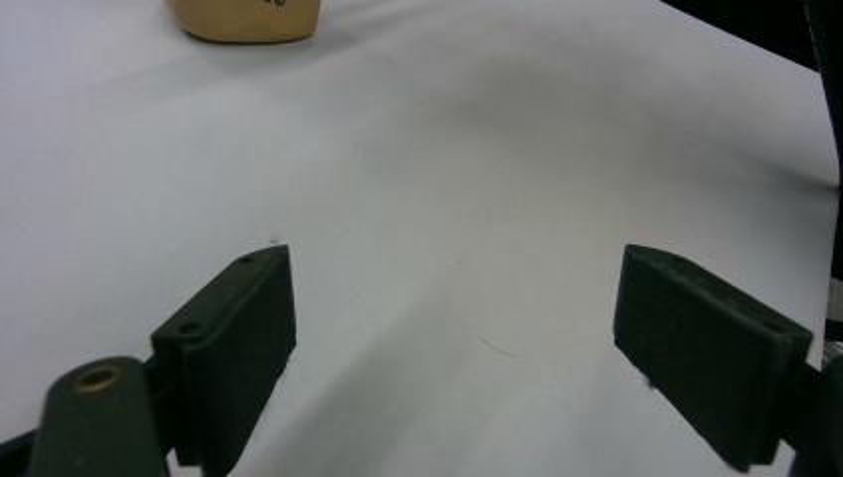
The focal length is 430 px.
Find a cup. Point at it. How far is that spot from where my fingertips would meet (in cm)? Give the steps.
Where the fingertips would meet: pixel (458, 267), depth ≈ 11.4 cm
Cup: pixel (247, 20), depth ≈ 22.5 cm
Ahead = object depth - fingertip depth = 22.5 - 11.4 = 11.1 cm
Right of the fingertips ≈ -10.1 cm
Down from the fingertips ≈ -12.2 cm
Straight-line distance = √(ahead² + right² + down²) = √(11.1² + (-10.1)² + (-12.2)²) = 19.3 cm
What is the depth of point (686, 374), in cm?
8.0
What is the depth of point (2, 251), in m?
0.139
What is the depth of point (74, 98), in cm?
18.7
